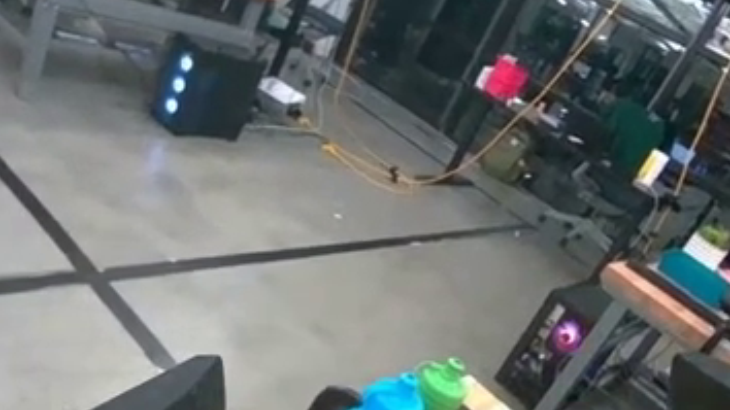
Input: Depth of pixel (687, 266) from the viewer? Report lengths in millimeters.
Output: Estimated at 2304 millimeters.
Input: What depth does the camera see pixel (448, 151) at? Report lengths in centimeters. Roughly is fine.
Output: Depth: 588 centimeters.
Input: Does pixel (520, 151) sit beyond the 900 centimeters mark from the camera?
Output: No
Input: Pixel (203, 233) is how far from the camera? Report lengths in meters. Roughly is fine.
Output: The depth is 2.99 meters.
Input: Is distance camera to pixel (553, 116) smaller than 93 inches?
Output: No
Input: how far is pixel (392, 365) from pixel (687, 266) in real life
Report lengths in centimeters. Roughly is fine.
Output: Approximately 118 centimeters.
